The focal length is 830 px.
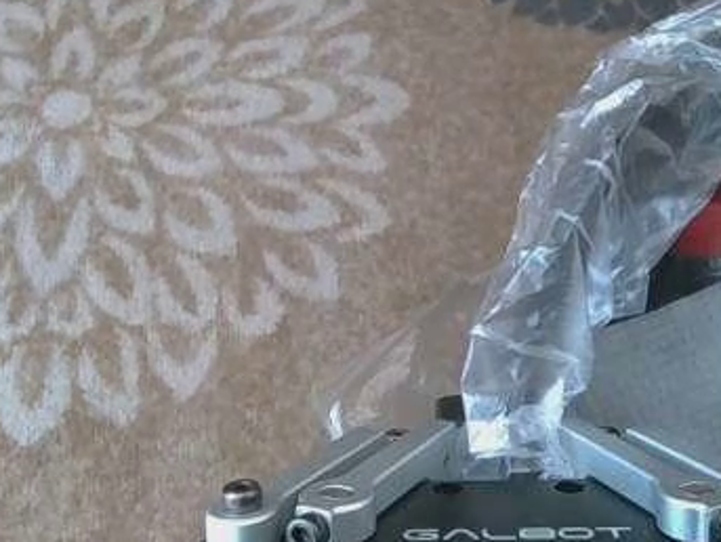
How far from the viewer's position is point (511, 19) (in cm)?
62.1

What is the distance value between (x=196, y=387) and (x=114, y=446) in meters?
0.05

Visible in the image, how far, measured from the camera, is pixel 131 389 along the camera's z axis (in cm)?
49.2

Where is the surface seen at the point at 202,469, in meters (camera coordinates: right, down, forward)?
(-0.086, 0.109, 0.476)

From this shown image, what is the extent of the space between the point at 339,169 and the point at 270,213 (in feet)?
0.18

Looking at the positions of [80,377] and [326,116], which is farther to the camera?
[326,116]

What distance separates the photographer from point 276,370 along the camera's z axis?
1.640 feet

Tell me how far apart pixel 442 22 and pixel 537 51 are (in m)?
0.07

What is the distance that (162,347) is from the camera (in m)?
0.50

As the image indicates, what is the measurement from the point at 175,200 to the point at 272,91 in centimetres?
10.6

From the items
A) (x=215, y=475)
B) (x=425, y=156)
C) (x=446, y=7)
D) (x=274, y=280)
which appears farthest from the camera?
(x=446, y=7)

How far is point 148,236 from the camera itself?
532 mm

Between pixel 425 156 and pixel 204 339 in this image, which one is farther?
pixel 425 156

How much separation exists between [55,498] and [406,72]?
354 millimetres

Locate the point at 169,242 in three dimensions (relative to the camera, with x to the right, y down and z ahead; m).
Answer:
(-0.118, -0.018, 0.532)

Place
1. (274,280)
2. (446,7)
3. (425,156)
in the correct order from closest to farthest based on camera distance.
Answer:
(274,280) → (425,156) → (446,7)

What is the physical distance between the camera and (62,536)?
459 millimetres

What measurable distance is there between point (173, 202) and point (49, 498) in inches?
7.38

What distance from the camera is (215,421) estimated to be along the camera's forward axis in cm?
48.7

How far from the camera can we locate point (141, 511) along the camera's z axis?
46.5 centimetres

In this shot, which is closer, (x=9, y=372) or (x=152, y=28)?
(x=9, y=372)

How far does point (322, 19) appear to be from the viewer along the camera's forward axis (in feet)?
2.01

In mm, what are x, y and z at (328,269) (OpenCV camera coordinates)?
(-19, -1, 529)
